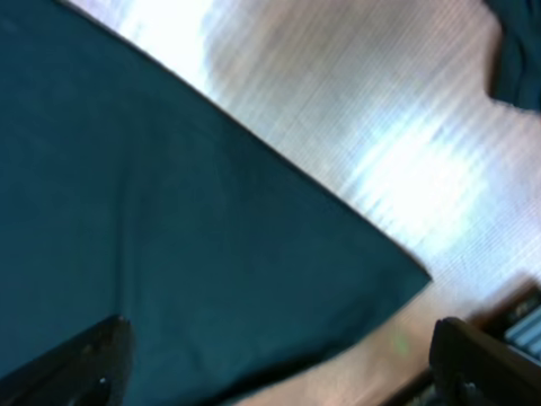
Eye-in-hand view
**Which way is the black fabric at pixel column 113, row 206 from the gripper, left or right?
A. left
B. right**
A

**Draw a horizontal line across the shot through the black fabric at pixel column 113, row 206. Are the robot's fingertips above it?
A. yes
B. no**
B

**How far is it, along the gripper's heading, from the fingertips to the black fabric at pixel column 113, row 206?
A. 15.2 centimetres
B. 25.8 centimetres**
A

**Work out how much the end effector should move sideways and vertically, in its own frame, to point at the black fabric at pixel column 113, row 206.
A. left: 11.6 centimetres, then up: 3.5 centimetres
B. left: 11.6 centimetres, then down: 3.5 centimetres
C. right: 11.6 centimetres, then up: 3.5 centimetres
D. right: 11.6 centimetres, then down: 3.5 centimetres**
B

